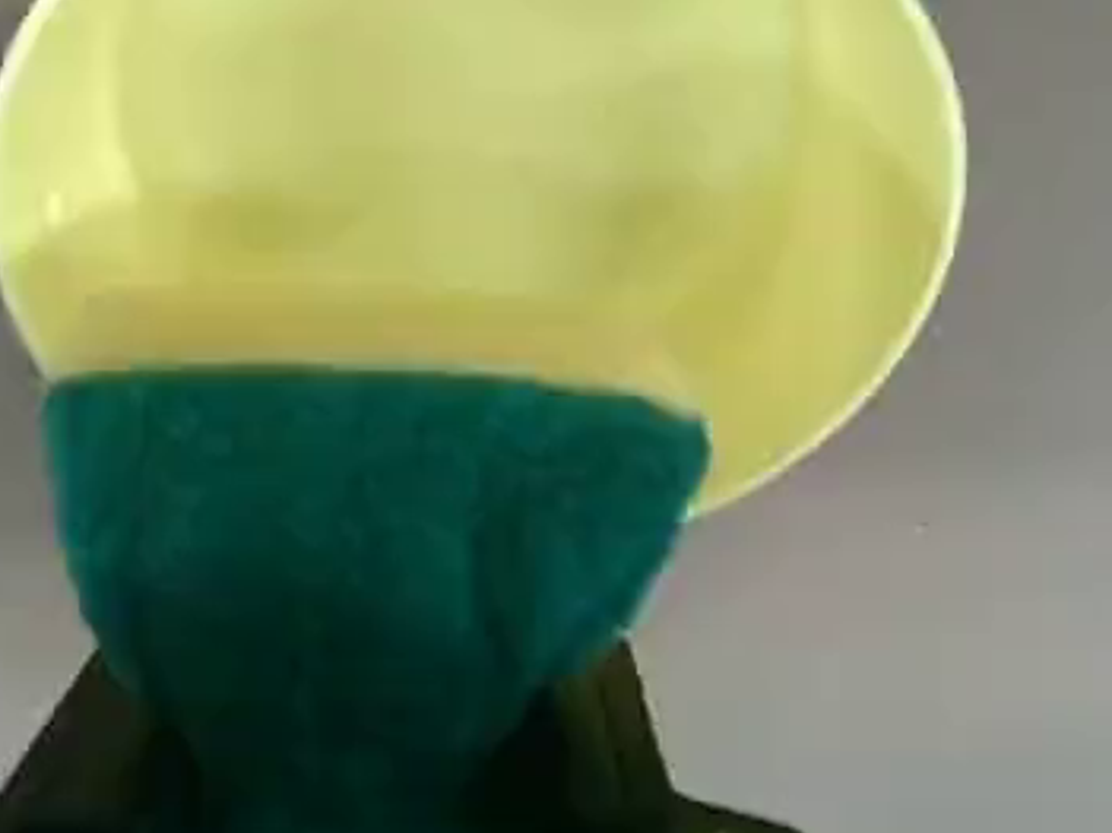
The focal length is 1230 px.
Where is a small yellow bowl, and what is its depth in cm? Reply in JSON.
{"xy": [479, 64], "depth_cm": 17.6}
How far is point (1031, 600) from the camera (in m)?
0.279
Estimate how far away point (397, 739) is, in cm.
12.3
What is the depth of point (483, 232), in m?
0.193
